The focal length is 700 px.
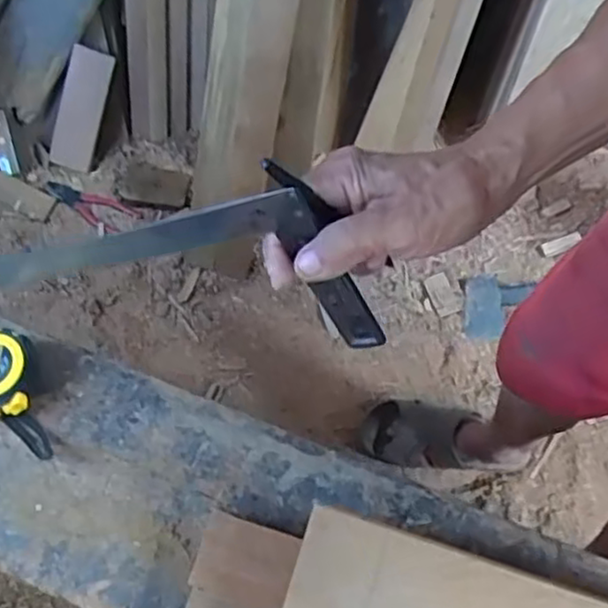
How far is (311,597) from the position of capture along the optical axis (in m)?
0.438

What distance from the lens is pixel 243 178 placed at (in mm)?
1163

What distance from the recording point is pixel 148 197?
1.310 metres

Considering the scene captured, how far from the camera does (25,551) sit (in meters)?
0.516

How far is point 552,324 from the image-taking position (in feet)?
2.372

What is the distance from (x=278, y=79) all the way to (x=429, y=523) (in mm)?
838

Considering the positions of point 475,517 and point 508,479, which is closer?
point 475,517

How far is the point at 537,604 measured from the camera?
42.9 cm

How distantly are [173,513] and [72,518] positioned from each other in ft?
0.257

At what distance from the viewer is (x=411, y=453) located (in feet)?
3.800

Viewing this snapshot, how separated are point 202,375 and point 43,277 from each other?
329mm

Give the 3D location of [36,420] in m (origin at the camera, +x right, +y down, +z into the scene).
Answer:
(-0.218, 0.095, 0.557)

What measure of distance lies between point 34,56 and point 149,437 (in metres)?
0.932

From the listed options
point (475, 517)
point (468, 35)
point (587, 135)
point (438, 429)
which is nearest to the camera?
point (587, 135)

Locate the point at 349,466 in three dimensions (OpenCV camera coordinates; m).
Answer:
(0.035, 0.127, 0.551)

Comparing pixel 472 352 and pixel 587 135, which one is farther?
pixel 472 352

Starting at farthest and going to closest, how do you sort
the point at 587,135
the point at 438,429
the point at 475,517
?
1. the point at 438,429
2. the point at 475,517
3. the point at 587,135

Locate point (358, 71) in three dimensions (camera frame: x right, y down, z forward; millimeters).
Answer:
(95, -413, 1273)

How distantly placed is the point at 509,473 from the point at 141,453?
2.578 feet

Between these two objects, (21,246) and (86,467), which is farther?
(21,246)

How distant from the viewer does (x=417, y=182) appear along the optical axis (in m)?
0.381

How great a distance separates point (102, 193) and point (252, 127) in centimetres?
35.0

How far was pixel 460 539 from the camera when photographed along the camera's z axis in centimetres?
53.4
